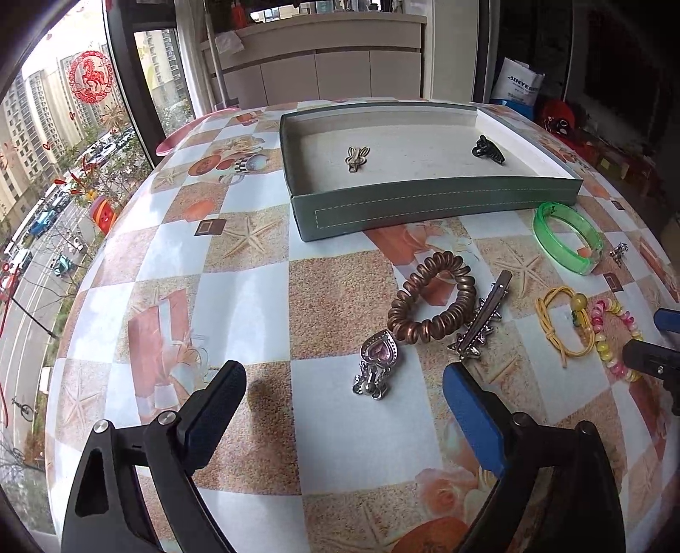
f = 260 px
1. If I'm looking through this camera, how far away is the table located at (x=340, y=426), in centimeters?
10.6 centimeters
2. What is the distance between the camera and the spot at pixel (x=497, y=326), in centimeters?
12.7 centimeters
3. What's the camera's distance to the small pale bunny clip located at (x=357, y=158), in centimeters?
23.1 centimeters
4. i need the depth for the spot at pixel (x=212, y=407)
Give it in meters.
0.078 meters
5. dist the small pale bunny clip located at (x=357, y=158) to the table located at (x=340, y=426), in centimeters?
22.6 centimeters
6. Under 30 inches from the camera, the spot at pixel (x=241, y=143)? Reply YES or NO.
YES
